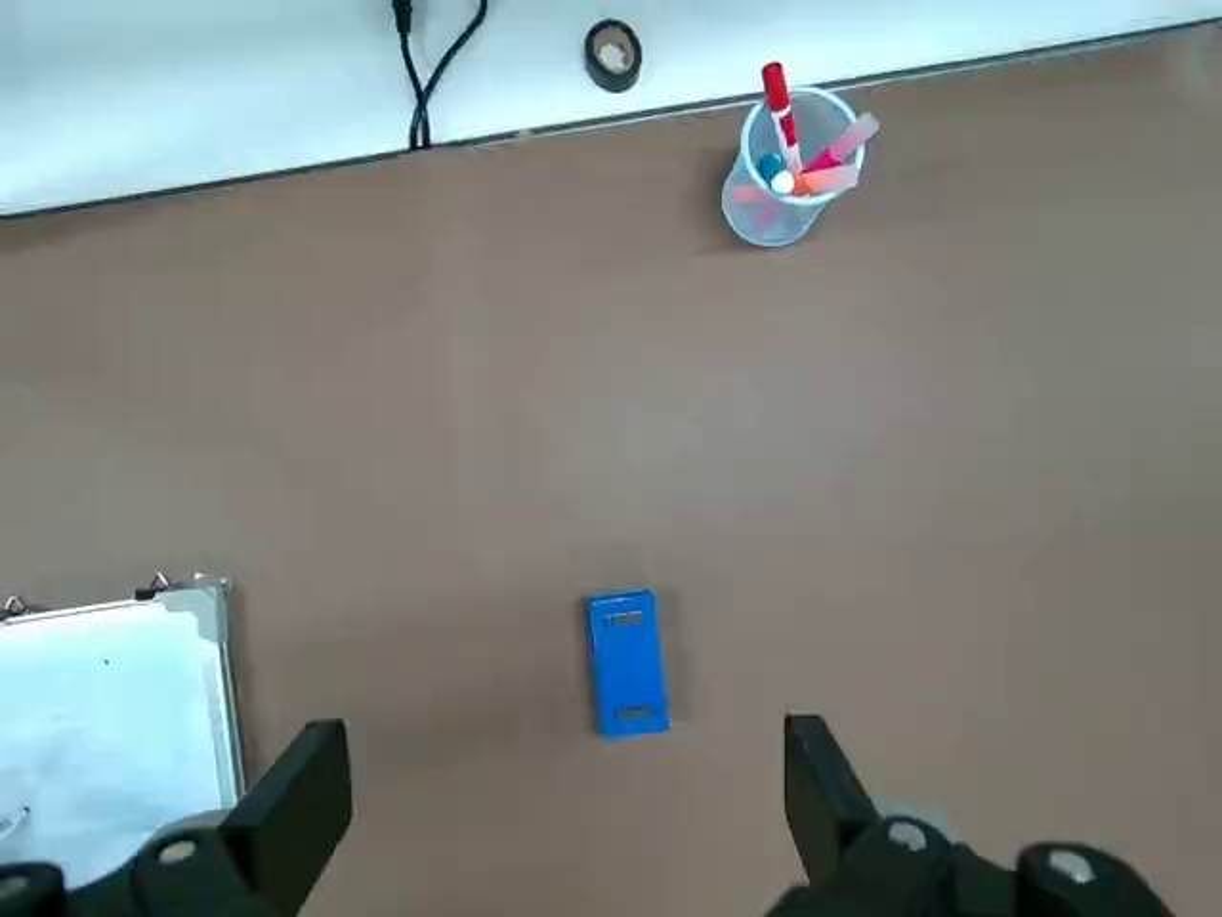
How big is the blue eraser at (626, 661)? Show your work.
True span ~ 11.0 cm
Edge pixels: (618, 595), (635, 735)
Apparent span = sqrt((635 - 618)**2 + (735 - 595)**2) = 141 px
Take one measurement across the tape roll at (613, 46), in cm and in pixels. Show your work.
True span ~ 4.7 cm
Edge pixels: (585, 56), (640, 56)
Apparent span = 640 - 585 = 55 px
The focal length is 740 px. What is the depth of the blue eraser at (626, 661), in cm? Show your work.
Depth = focal length * true span / apparent span = 740 * 11.0 / 141 = 57.7 cm
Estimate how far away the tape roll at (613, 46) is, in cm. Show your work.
Depth = focal length * true span / apparent span = 740 * 4.7 / 55 = 63.2 cm
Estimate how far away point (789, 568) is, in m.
0.608
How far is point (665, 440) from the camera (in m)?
0.613
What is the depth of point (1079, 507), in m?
0.613
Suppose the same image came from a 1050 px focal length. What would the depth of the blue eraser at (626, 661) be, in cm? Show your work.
Depth = focal length * true span / apparent span = 1050 * 11.0 / 141 = 81.9 cm
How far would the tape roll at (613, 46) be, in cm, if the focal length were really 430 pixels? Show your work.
Depth = focal length * true span / apparent span = 430 * 4.7 / 55 = 36.7 cm
